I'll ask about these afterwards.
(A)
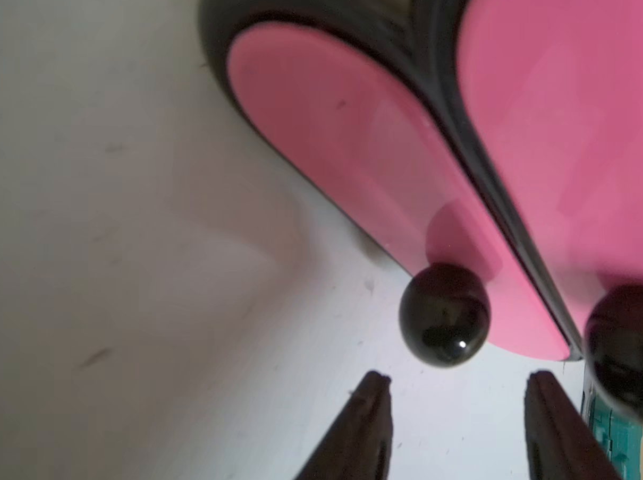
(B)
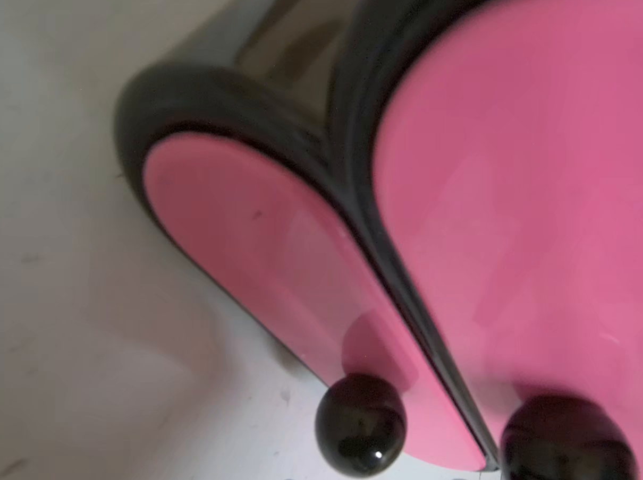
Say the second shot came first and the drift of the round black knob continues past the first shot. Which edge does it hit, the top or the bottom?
The top.

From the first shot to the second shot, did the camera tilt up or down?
Up.

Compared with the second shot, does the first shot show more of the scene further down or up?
Down.

